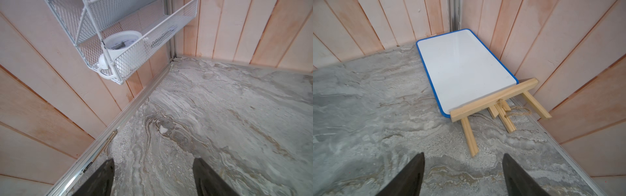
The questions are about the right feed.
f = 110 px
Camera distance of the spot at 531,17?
Approximately 23.2 cm.

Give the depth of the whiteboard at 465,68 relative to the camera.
32.2 cm.

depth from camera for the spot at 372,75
31.8 cm from the camera.

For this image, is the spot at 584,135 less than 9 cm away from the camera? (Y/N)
N

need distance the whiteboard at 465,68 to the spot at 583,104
Just about 26.5 cm.

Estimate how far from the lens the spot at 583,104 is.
About 20.6 cm.

